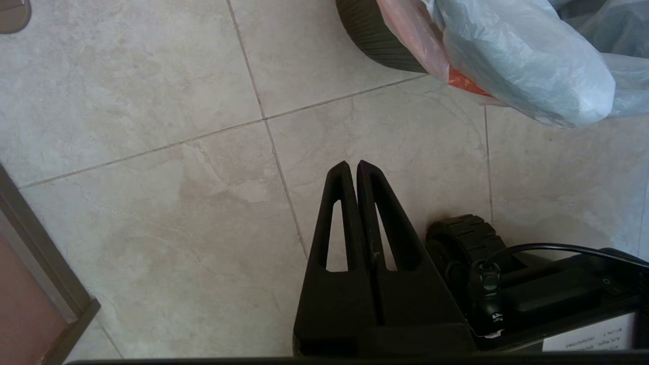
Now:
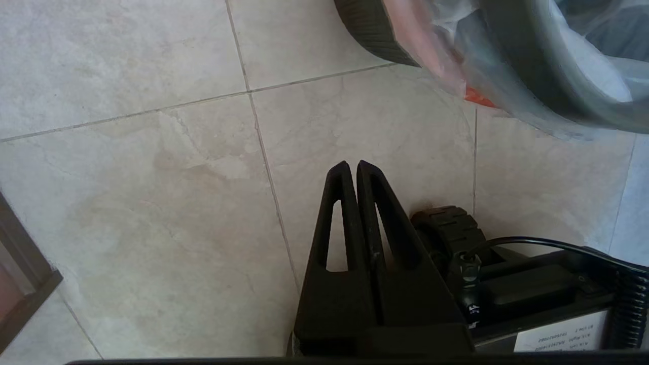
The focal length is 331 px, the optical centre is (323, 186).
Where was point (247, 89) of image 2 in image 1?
[263, 117]
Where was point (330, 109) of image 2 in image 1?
[342, 129]
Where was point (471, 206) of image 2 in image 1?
[488, 213]
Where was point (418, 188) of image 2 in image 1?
[433, 199]
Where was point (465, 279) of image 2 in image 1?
[486, 287]
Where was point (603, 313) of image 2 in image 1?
[631, 315]
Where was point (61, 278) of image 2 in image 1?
[99, 306]
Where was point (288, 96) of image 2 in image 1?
[301, 120]
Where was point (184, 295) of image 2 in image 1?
[213, 317]
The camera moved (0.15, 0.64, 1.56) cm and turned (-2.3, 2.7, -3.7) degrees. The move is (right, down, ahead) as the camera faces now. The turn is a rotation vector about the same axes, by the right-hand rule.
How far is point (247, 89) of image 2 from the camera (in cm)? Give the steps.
In image 1: (263, 117)
Lens distortion: small
With the camera's turn undone = (263, 117) rotated by (2.3, -2.7, 3.7) degrees = (251, 98)
Disparity in y = 98 − 89 = 9 px, too small to triangulate
Depth by eye ≈ 39.6 cm
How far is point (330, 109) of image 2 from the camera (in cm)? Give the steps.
In image 1: (342, 129)
Lens distortion: small
With the camera's turn undone = (342, 129) rotated by (2.3, -2.7, 3.7) degrees = (331, 116)
Disparity in y = 116 − 109 = 7 px, too small to triangulate
Depth by eye ≈ 42.4 cm
